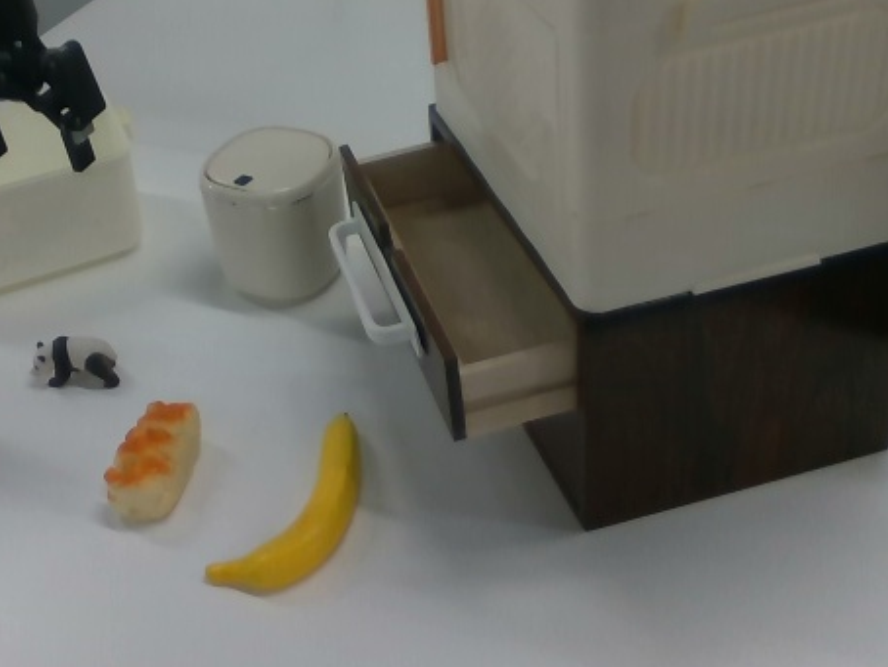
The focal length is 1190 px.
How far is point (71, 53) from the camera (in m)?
0.87
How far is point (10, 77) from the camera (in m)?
0.89
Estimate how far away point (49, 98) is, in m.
0.90
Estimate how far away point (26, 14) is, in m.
0.87
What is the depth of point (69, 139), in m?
0.91
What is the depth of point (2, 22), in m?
0.86
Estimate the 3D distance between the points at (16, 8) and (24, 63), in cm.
4.1
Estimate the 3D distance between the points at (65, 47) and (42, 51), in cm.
2.1
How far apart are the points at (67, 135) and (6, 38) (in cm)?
8.8
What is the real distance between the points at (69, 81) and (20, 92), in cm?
4.7
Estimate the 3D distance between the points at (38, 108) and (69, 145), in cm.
3.8
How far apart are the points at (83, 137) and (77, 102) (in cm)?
4.2
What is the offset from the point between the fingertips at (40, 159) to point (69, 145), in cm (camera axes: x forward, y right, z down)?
-4.4, 3.2, -0.8
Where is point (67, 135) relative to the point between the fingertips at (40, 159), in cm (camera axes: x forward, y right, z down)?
-4.9, 3.1, -1.5
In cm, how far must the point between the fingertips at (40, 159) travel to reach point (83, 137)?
6.2
